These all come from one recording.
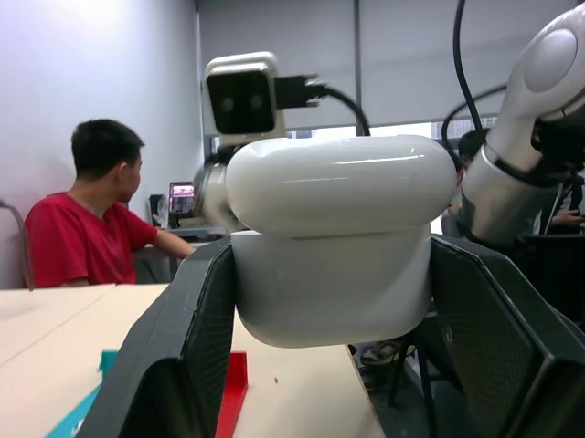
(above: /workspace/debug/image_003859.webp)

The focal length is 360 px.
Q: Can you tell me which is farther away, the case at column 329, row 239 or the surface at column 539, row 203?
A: The surface at column 539, row 203
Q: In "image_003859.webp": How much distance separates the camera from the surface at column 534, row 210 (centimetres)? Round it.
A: 30cm
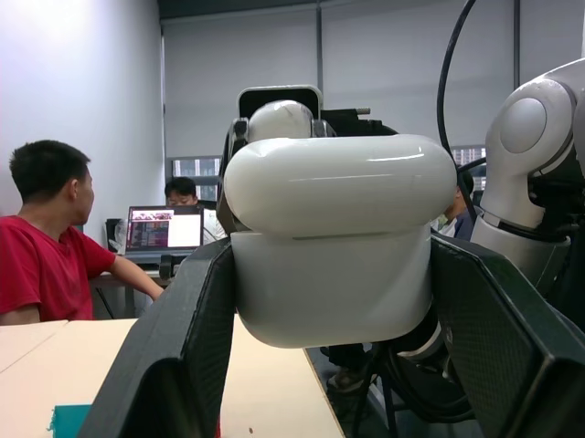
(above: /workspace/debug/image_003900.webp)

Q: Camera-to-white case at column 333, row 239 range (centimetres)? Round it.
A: 9cm
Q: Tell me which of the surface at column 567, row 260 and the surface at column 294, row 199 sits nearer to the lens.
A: The surface at column 294, row 199
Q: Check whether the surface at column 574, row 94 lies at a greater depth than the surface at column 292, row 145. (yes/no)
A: Yes
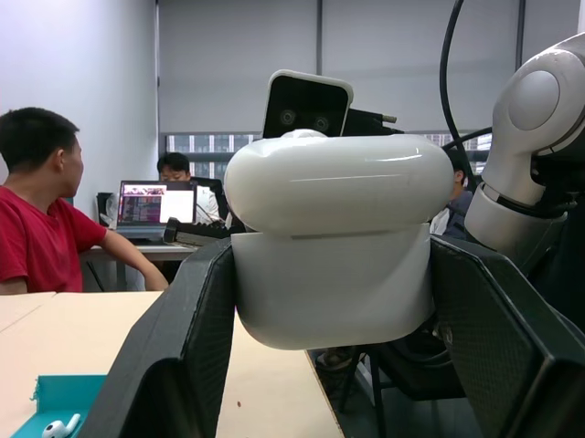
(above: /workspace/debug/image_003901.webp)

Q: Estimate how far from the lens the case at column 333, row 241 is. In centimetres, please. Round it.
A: 9cm
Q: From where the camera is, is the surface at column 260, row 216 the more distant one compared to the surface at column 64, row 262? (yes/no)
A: No
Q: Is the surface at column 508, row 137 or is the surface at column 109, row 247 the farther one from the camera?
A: The surface at column 109, row 247
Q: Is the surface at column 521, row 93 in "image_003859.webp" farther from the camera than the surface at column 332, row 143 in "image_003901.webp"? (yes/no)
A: Yes
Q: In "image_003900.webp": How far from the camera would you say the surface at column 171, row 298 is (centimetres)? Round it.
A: 7cm
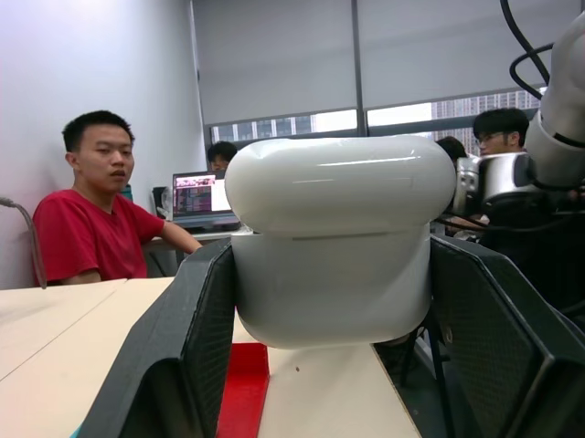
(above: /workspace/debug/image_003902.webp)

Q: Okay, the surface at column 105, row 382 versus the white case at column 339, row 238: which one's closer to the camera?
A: The surface at column 105, row 382
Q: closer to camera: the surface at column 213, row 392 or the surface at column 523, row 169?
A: The surface at column 213, row 392
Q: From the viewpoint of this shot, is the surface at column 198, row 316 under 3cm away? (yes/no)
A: No
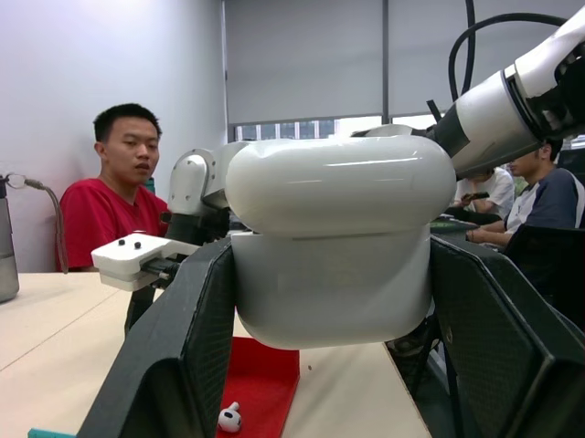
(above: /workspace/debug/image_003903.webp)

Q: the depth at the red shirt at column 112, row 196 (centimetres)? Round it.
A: 106cm
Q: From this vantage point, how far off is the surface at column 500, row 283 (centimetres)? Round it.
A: 7cm
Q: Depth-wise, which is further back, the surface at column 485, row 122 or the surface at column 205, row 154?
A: The surface at column 205, row 154
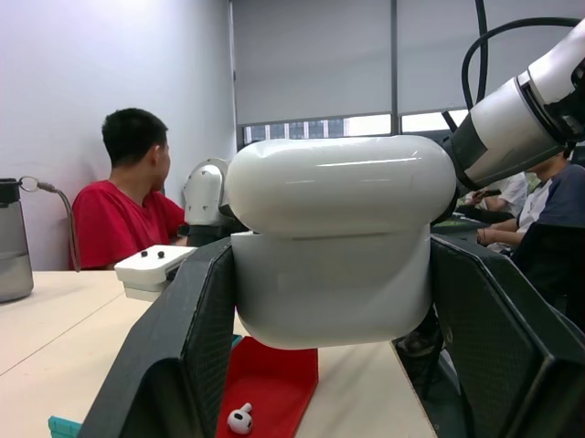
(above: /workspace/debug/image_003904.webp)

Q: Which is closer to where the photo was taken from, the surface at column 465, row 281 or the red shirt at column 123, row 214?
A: The surface at column 465, row 281
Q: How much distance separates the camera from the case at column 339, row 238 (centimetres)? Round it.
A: 9cm
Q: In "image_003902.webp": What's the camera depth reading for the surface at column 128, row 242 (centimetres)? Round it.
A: 116cm
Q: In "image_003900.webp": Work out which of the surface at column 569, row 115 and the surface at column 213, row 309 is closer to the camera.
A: The surface at column 213, row 309
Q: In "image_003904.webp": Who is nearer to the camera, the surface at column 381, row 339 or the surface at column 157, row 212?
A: The surface at column 381, row 339
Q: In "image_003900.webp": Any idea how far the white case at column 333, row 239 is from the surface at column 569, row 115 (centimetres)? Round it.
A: 22cm
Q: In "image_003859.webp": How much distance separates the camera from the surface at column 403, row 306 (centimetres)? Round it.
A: 9cm
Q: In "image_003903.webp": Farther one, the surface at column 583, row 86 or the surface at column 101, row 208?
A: The surface at column 101, row 208
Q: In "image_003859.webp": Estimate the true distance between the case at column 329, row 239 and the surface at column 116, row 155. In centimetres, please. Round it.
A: 114cm
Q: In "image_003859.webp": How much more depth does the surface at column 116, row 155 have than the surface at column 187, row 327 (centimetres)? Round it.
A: 101cm
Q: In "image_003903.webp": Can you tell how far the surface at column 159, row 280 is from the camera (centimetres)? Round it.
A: 29cm
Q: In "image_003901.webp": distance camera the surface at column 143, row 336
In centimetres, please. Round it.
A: 6cm
